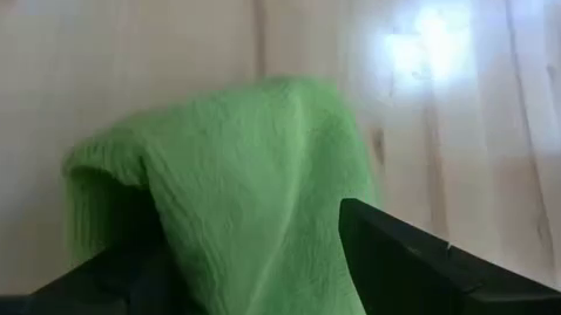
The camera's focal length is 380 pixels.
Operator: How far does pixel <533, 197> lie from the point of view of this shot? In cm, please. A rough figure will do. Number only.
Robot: 28
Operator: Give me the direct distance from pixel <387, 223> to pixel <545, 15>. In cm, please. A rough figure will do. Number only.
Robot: 33
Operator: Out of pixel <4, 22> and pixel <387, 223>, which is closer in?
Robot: pixel <387, 223>
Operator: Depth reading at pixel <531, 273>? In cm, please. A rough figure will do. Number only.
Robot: 26
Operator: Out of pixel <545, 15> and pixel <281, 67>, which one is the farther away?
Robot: pixel <545, 15>
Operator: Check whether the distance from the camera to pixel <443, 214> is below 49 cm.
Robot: yes
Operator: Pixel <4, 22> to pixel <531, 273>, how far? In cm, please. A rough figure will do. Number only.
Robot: 31
